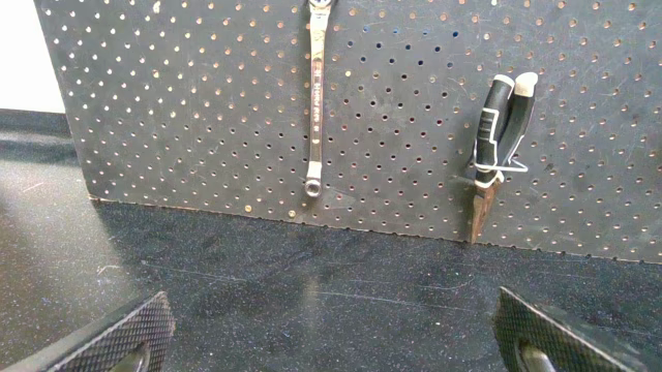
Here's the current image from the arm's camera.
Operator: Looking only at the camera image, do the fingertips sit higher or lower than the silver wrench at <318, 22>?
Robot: Lower.
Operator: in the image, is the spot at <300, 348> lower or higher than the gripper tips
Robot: Lower.
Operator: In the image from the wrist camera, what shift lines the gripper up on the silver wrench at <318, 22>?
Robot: 0.021 m left and 0.073 m up.
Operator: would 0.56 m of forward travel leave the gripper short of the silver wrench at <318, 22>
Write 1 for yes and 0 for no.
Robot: 0
